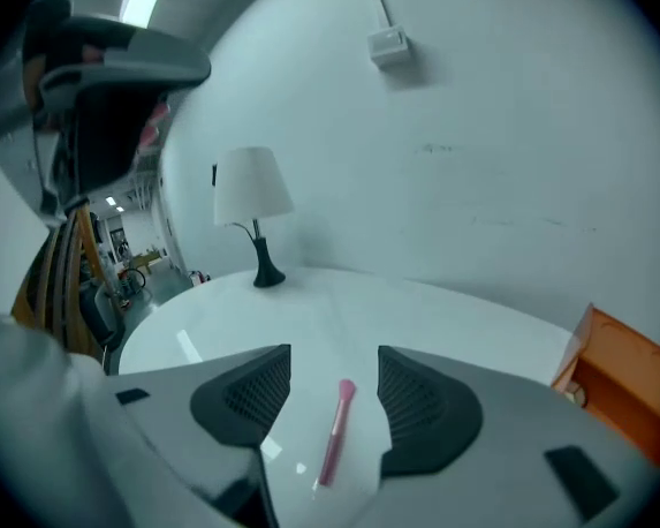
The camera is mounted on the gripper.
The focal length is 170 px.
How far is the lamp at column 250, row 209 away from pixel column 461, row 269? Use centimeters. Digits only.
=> 47.7
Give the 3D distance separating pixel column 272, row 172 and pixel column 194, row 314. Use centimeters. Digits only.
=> 39.2
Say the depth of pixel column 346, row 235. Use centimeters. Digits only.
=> 48.2
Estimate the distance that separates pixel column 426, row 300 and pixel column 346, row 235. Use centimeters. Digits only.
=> 26.7
